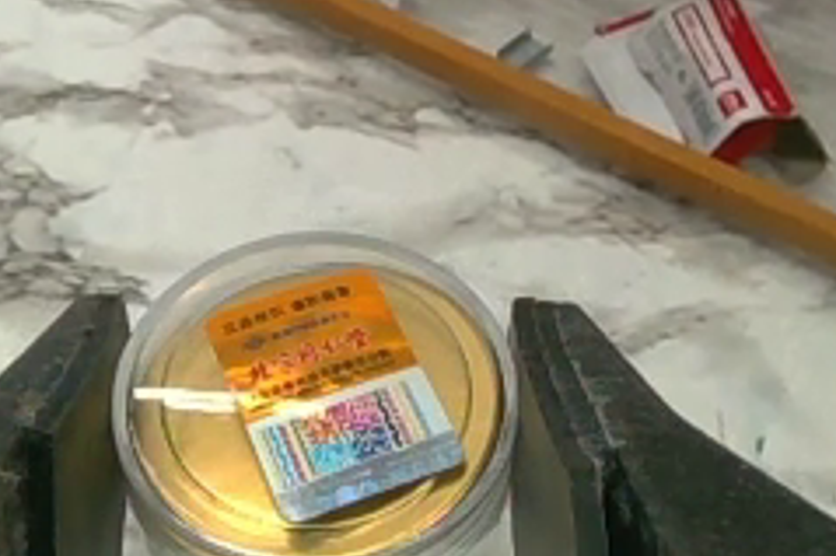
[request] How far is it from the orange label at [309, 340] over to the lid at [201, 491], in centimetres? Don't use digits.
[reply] two centimetres
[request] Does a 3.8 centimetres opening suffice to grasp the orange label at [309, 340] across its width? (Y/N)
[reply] Y
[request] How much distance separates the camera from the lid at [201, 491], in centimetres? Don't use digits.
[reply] thirteen centimetres
